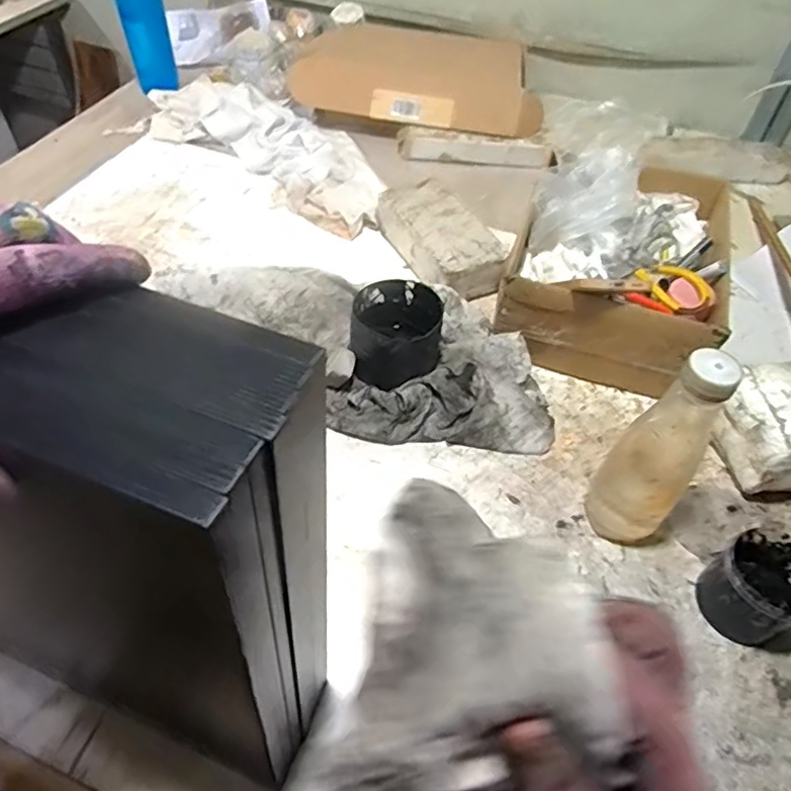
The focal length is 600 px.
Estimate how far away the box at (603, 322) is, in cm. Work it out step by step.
Opposite edges: (497, 291), (729, 291)
Physical size: about 29.9 cm
Size in pixels = 729 - 497 = 232 px
Distance from the camera = focal length * physical size / size in pixels = 600 * 29.9 / 232 = 77.3 cm
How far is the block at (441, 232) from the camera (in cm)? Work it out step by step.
Opposite edges: (388, 189), (495, 292)
Physical size: about 20.6 cm
Size in pixels = sqrt((495 - 388)^2 + (292 - 189)^2) = 149 px
Distance from the camera = focal length * physical size / size in pixels = 600 * 20.6 / 149 = 83.0 cm
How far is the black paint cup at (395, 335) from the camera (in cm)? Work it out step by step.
Opposite edges: (390, 279), (390, 390)
Physical size: about 12.8 cm
Size in pixels = 390 - 279 = 111 px
Distance from the camera = focal length * physical size / size in pixels = 600 * 12.8 / 111 = 69.2 cm
